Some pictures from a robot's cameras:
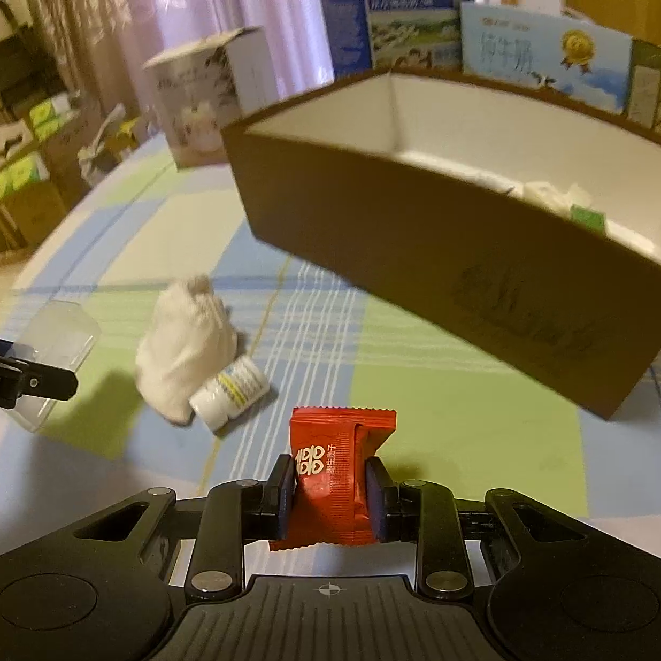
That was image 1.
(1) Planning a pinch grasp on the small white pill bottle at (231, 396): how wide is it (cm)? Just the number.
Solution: 2.8
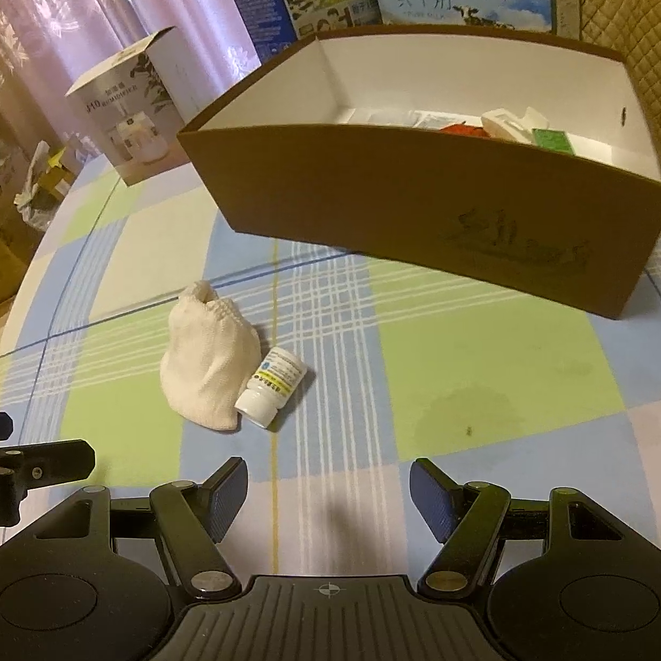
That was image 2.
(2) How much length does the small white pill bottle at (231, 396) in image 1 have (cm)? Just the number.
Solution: 4.7
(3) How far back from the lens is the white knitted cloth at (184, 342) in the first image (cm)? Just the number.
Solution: 24.1
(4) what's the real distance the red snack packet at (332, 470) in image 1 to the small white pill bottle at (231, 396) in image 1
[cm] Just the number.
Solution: 12.0
